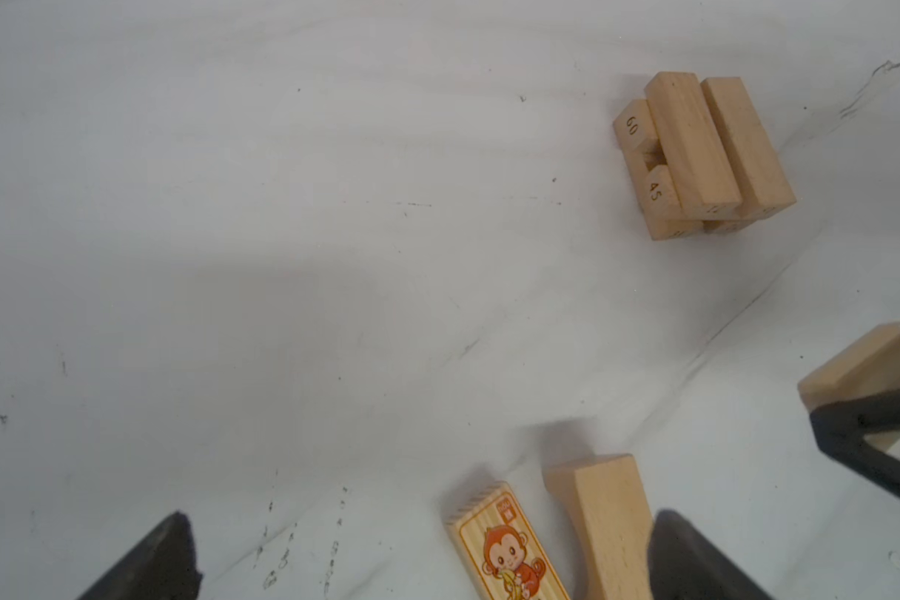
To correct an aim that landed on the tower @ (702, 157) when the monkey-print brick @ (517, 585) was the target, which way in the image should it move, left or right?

left

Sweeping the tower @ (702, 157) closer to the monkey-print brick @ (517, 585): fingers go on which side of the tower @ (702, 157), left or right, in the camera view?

right

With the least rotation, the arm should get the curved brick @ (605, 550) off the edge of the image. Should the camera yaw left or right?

left

